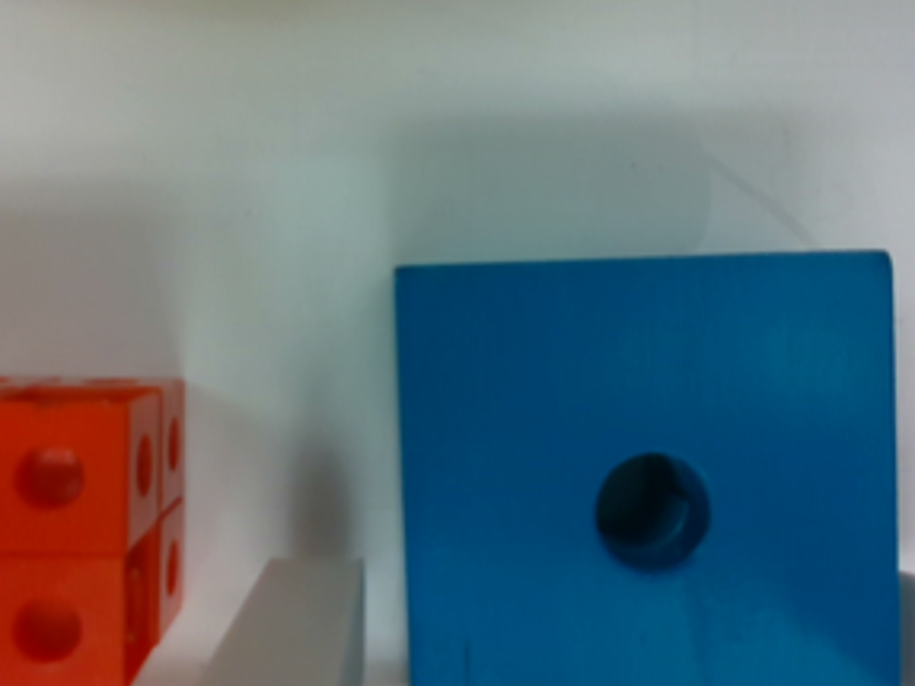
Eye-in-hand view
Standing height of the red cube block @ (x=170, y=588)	0.6 inches
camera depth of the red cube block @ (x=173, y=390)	5.8 inches
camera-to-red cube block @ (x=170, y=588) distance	5.7 inches
